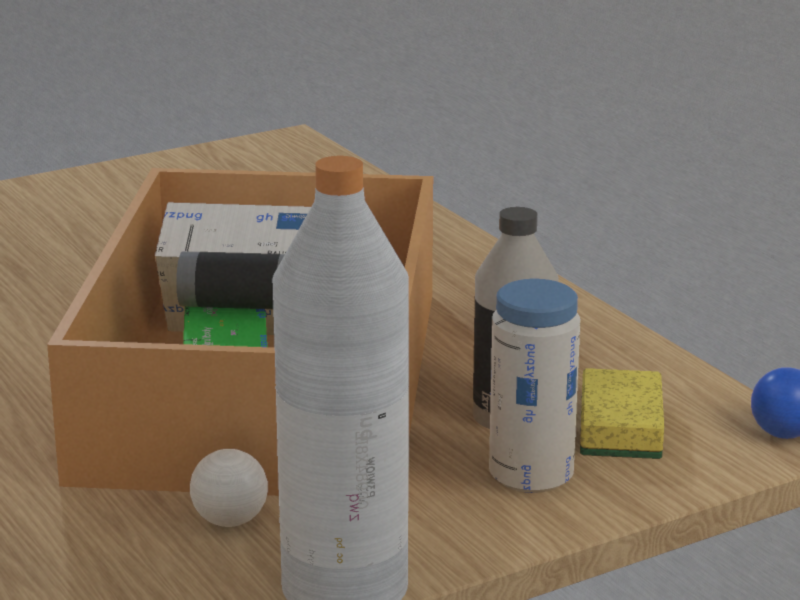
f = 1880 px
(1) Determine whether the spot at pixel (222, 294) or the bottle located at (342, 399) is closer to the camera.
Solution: The bottle located at (342, 399).
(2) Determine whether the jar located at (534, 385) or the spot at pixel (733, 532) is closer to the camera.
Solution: The jar located at (534, 385).
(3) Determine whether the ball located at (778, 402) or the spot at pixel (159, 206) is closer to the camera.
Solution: The ball located at (778, 402).
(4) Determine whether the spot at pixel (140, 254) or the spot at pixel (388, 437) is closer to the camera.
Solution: The spot at pixel (388, 437).
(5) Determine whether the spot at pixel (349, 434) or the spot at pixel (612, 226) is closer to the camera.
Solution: The spot at pixel (349, 434).
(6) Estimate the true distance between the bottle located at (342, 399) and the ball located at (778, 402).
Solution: 0.4 metres.
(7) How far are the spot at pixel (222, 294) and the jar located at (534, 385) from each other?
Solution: 0.3 metres.
